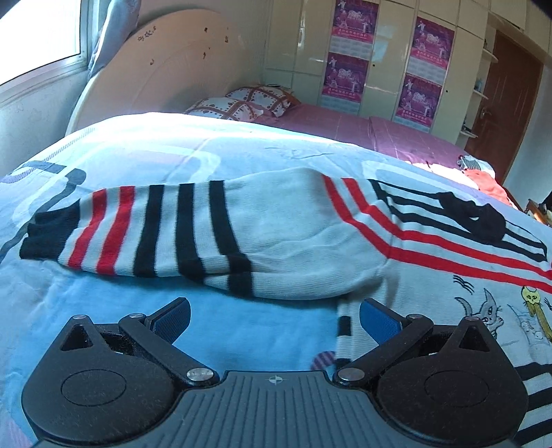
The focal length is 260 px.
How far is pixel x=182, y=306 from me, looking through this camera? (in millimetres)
125 millimetres, roughly.

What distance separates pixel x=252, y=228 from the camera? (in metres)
Roughly 0.25 metres from the viewpoint.

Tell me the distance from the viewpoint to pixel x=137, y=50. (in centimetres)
71 centimetres, roughly.

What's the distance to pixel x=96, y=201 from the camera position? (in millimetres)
Maybe 241 millimetres.

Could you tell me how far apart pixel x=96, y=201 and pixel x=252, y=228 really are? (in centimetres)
I get 18 centimetres.

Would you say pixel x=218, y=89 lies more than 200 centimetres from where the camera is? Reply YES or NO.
NO

